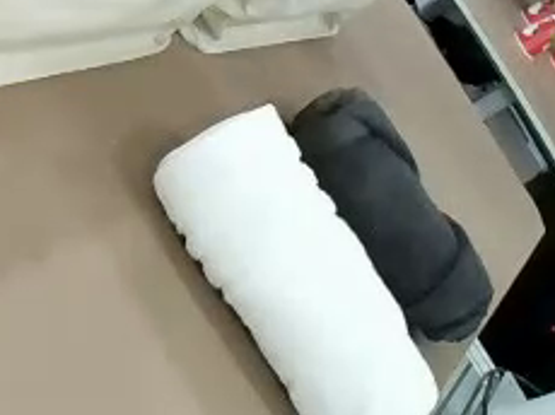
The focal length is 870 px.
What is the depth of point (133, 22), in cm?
47.9
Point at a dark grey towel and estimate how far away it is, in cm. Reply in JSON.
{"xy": [358, 158], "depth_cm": 62.8}
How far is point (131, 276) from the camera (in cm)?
46.3
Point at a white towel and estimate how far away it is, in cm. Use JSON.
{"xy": [252, 213], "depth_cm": 47.9}
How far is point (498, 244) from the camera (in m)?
0.946
